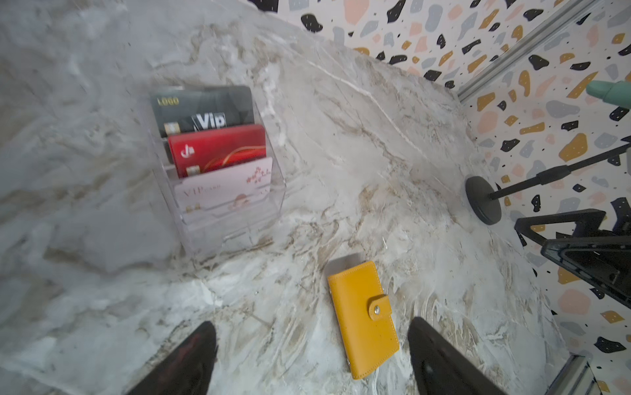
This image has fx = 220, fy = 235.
To push the red card located at (207, 151) off the nearer of the photo's left and right edges, which side of it do I poke, left or right?
right
Which direction, left or right, would the red card located at (207, 151) travel in this view if relocated farther from the gripper on the same side?
left
